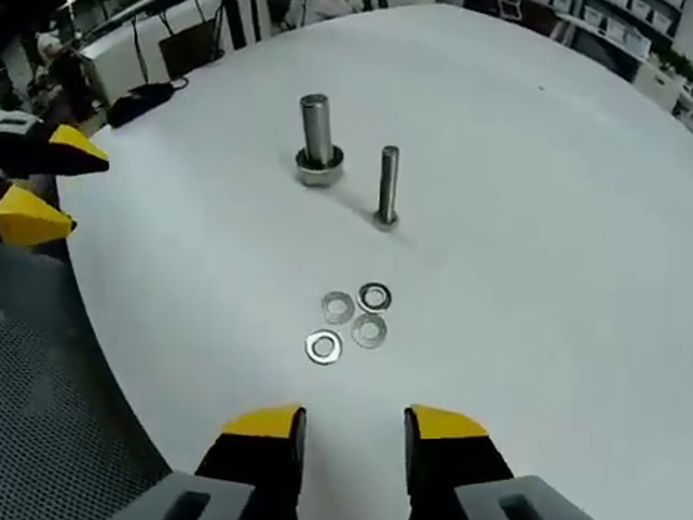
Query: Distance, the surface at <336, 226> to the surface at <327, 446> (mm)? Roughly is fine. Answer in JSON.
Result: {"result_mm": 137}
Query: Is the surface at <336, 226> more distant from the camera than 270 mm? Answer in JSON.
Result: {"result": false}
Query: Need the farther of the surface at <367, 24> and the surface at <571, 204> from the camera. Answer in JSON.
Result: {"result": "surface at <367, 24>"}
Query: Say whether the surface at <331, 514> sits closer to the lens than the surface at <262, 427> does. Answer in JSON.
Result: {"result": false}
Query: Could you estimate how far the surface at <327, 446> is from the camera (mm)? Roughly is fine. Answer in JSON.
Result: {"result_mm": 134}
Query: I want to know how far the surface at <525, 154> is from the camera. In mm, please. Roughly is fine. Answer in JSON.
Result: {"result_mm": 255}
